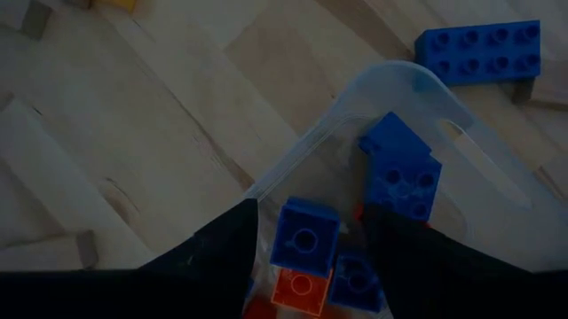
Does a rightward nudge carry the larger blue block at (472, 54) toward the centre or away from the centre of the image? away from the centre
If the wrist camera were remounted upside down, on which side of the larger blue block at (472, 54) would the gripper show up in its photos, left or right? right
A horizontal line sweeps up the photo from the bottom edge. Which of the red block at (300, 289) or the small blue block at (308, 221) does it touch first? the red block
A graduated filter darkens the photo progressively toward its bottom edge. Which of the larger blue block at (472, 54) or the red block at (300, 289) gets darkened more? the red block
